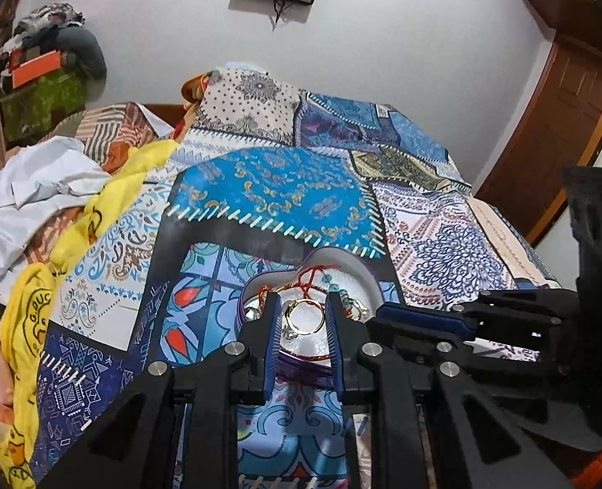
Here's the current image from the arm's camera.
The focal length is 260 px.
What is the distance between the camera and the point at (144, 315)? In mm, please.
163 millimetres
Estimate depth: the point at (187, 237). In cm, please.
19.6 centimetres
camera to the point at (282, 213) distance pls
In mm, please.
240 millimetres
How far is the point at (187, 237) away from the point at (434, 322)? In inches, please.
7.4 inches
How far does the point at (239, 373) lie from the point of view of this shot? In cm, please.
7.2 centimetres
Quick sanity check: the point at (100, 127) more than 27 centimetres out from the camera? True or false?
true
